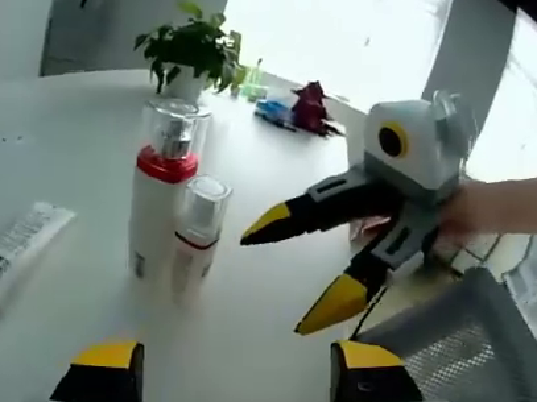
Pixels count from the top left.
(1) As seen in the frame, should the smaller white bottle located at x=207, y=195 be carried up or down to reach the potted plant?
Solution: Up.
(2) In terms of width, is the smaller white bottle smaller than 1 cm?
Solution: Nope.
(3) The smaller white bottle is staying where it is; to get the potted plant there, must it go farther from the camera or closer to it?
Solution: Closer.
